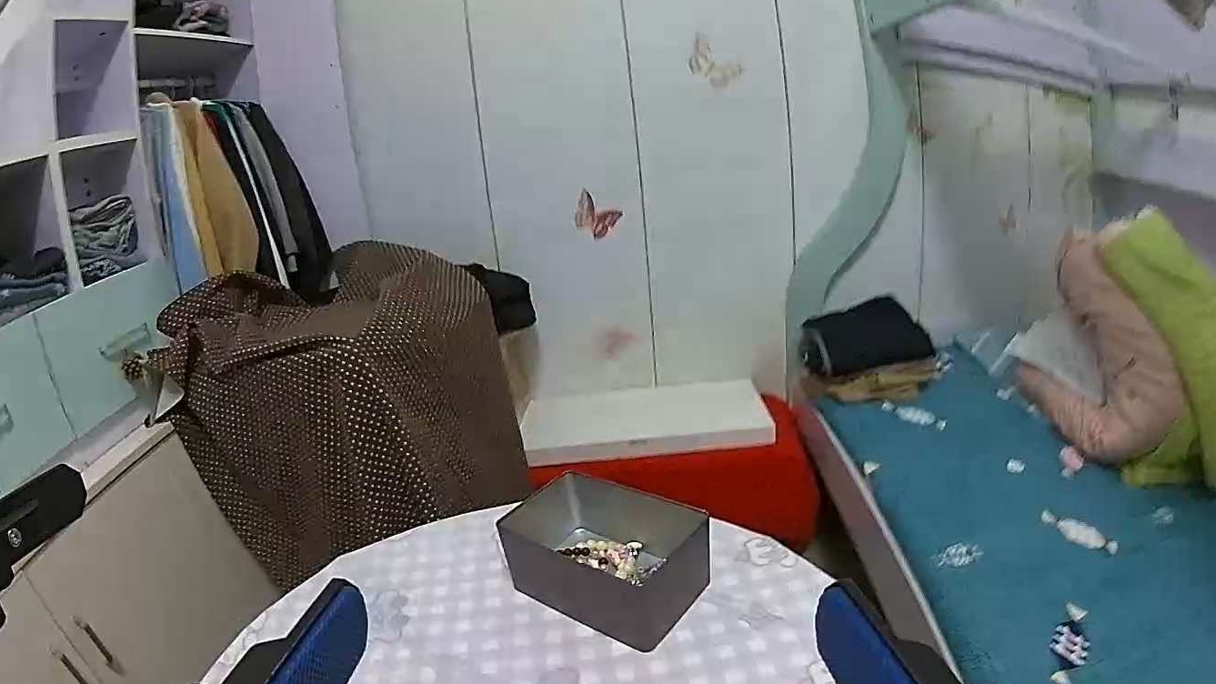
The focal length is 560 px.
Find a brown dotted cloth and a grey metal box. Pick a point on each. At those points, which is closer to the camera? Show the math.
Brown dotted cloth: at (356, 420), depth ≈ 79.7 cm
Grey metal box: at (578, 507), depth ≈ 51.1 cm
Depths: 51.1 < 79.7
Closer: grey metal box
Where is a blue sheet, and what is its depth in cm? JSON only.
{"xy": [1002, 592], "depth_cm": 65.8}
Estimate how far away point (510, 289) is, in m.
1.316
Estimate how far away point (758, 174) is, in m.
1.304
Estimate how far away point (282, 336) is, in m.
0.834
